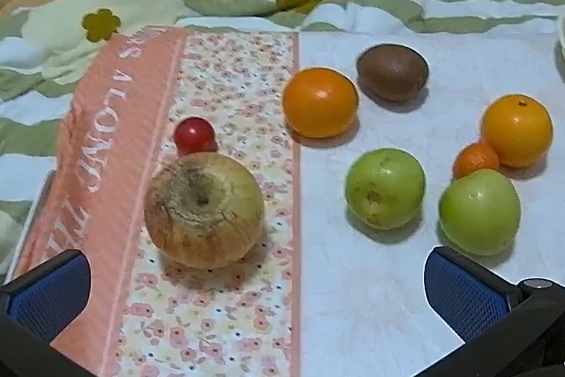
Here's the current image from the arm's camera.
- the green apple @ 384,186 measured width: 0.051 m.
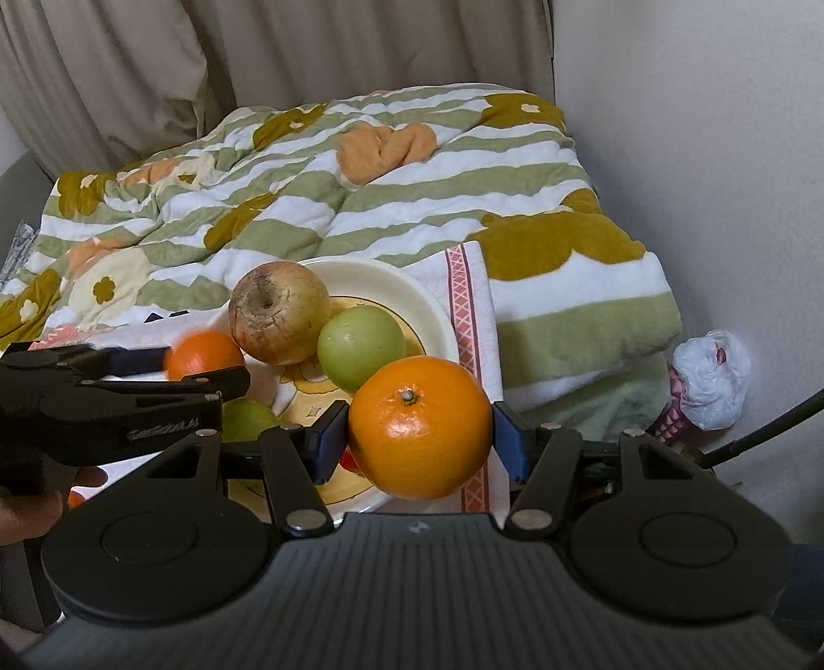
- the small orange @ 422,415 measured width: 0.047 m.
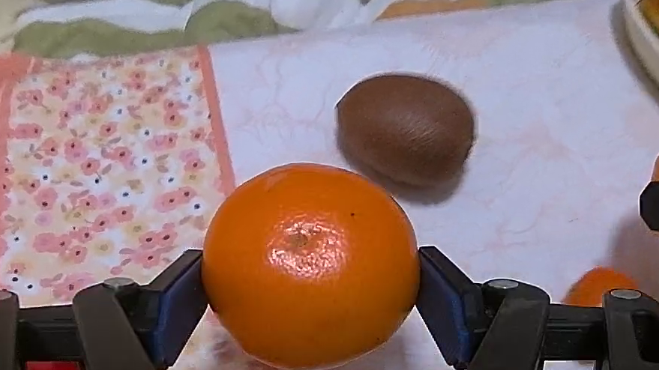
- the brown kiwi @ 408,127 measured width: 0.062 m.
